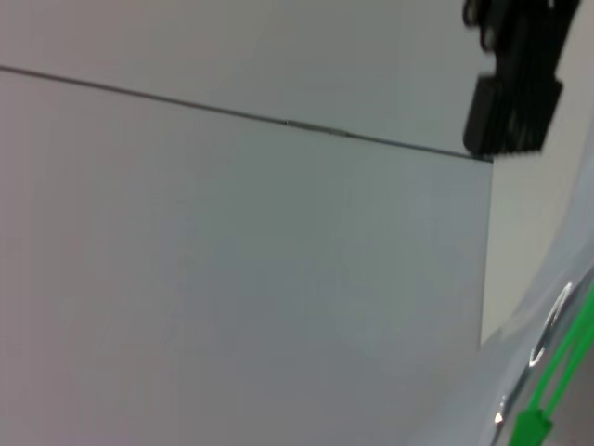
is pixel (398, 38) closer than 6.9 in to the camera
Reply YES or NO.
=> NO.
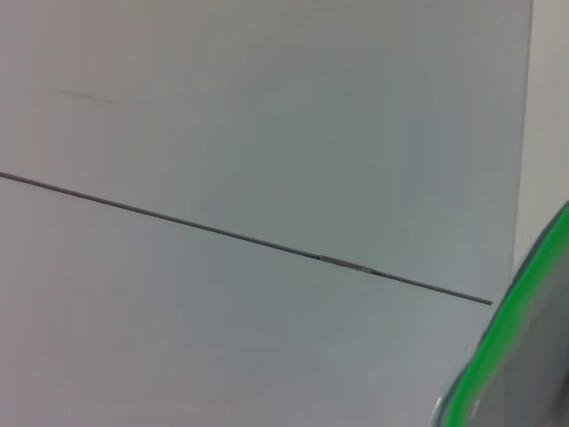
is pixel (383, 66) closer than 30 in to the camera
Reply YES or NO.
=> YES.
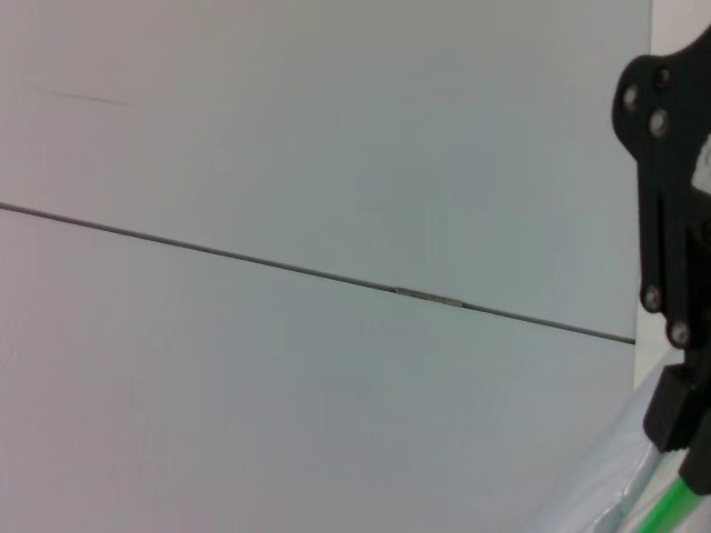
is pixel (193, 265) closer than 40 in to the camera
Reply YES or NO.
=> YES.
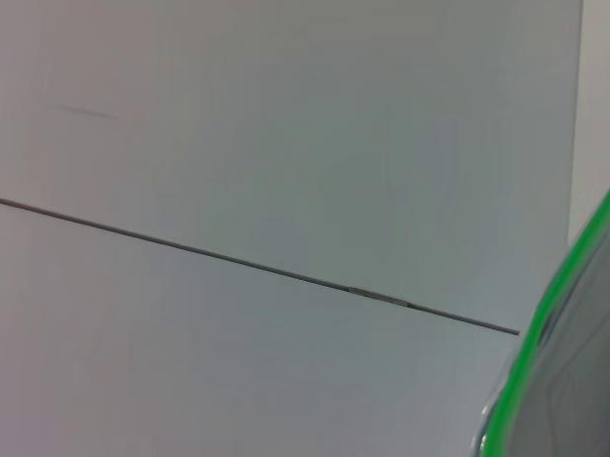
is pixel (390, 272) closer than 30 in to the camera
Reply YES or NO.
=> YES.
